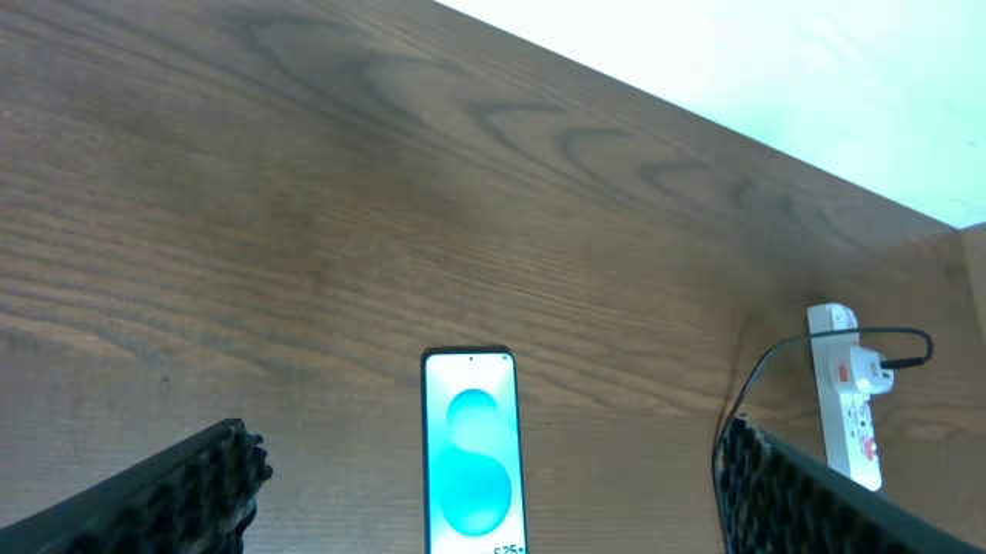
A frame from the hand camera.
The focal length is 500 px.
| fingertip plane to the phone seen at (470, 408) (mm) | 218 |
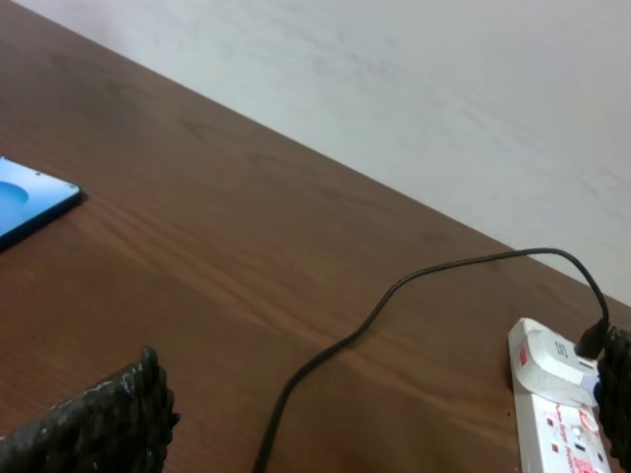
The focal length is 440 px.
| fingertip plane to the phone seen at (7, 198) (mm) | 220 |
